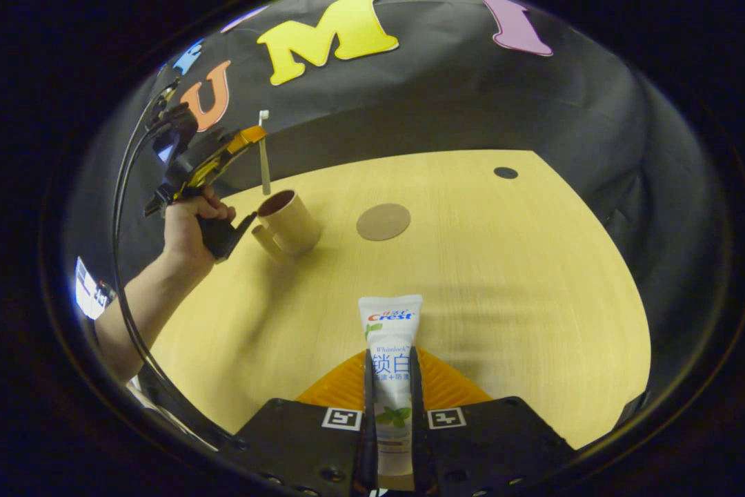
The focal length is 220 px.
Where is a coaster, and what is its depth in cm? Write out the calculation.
Location: (383, 221)
Edges: (357, 230), (410, 213)
Span in the image = sqrt((410 - 357)**2 + (230 - 213)**2) = 56 px
Physical span ~ 9.4 cm
Distance = focal length * physical span / span in the image = 220 * 9.4 / 56 = 36.9 cm
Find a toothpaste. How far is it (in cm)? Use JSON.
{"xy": [391, 359], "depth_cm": 12.2}
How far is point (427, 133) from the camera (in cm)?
46.5
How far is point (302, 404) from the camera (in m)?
0.06
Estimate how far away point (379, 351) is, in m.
0.13
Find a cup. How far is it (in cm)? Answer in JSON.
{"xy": [288, 222], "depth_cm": 30.2}
